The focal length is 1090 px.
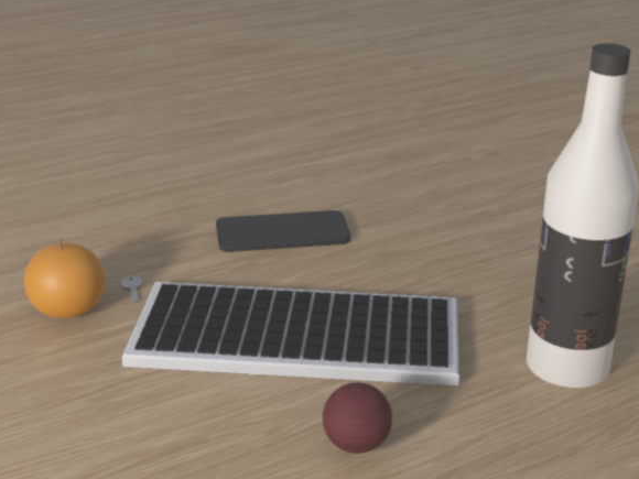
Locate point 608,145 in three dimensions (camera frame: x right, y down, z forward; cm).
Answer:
(23.3, -7.5, 87.4)

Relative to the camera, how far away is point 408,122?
58.92 inches

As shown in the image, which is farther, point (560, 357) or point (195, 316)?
point (195, 316)

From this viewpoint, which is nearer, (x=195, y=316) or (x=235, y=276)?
(x=195, y=316)

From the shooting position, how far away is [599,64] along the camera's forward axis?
85.0 centimetres

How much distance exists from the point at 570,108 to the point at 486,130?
0.509 ft

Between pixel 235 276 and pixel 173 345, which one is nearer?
pixel 173 345

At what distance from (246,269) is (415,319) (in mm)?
208

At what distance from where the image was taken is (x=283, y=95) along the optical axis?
1.582 meters

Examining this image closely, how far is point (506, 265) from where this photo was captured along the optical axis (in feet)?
3.791

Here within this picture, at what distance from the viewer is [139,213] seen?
1.256 m

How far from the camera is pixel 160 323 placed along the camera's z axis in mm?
1025

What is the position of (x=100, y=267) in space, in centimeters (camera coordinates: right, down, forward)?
(-20.9, 2.6, 105.4)

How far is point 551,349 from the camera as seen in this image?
959 millimetres

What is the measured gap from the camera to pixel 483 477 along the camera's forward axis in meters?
0.863

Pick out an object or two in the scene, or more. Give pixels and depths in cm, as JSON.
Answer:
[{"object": "key", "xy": [132, 286], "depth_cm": 110.9}, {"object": "keyboard", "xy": [298, 334], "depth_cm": 101.3}, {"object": "bottle", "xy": [585, 236], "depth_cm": 89.5}, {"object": "ball", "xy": [357, 417], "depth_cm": 85.6}]

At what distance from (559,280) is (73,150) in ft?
2.372

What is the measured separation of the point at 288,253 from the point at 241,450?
326mm
